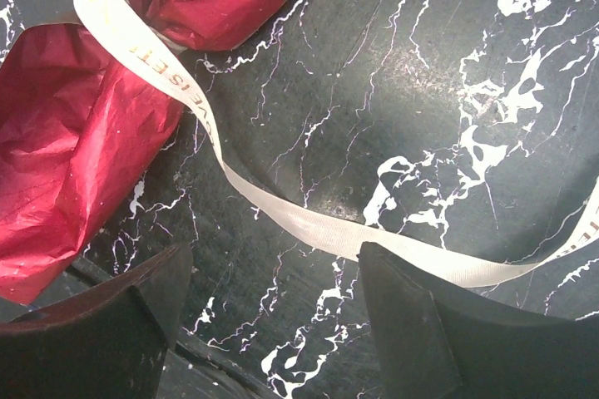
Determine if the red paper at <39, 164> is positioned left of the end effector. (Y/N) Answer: Y
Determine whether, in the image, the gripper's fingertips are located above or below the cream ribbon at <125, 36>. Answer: below
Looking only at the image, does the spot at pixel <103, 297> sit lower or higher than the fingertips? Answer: lower
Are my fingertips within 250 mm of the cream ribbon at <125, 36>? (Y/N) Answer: Y
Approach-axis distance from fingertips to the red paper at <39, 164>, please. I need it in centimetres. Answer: 7.7
